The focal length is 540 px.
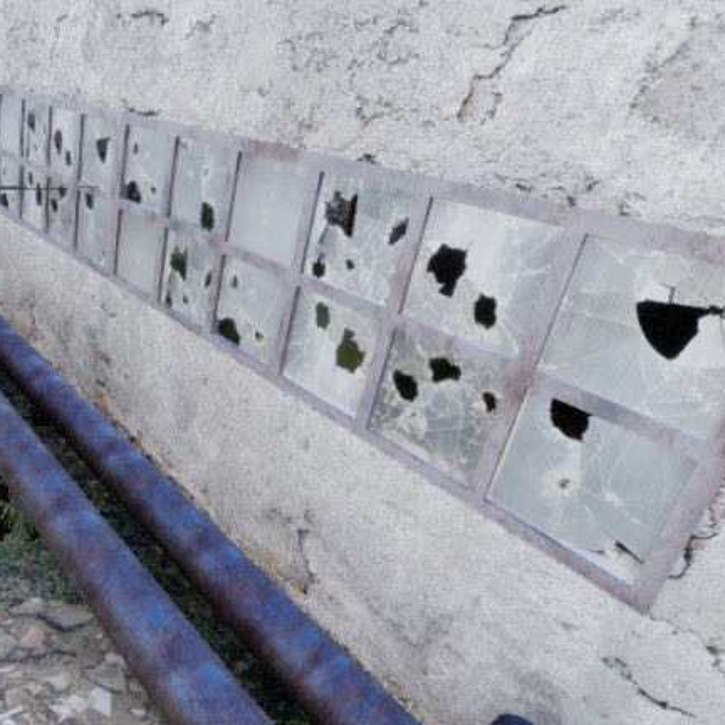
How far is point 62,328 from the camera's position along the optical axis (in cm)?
943

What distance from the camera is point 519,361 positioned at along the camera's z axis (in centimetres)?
432

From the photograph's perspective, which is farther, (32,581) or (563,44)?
(32,581)

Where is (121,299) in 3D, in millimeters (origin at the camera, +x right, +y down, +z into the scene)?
(-3758, -973, 7951)

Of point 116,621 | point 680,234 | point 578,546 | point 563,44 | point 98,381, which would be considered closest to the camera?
point 680,234

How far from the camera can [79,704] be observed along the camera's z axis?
4.25 meters

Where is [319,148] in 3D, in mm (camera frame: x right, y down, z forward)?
(-445, -2085, 5222)

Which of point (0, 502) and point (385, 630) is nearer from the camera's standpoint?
point (385, 630)

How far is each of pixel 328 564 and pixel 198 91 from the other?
18.6 ft

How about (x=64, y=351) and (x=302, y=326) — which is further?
(x=64, y=351)

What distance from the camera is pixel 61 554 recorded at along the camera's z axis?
498cm

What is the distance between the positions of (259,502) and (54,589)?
2.52m

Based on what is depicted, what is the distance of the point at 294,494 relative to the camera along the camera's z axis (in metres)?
6.02

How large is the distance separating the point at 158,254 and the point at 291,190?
1930 inches

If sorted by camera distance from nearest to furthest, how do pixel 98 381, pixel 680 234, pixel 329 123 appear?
pixel 680 234 → pixel 329 123 → pixel 98 381

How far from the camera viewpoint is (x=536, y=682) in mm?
4505

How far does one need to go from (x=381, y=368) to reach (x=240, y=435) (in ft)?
7.66

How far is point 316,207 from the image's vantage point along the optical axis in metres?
5.45

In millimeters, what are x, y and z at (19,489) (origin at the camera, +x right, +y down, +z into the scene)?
(-3844, 1418, 5597)

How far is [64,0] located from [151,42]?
2.83 m

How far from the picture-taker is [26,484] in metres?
5.58

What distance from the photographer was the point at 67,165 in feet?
49.7

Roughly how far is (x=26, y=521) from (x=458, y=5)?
24.5 feet
